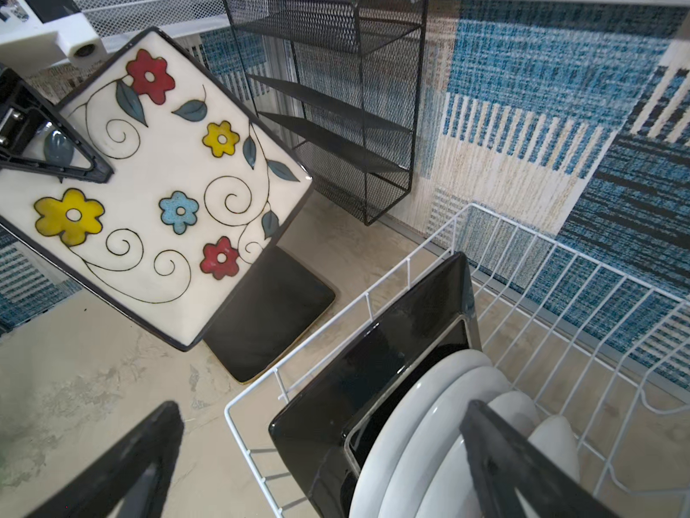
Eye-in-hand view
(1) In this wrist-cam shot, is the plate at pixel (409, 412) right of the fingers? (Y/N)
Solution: Y
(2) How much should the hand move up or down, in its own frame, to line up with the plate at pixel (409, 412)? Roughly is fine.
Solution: down 10 cm
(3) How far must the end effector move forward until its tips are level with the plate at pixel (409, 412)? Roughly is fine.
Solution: 8 cm
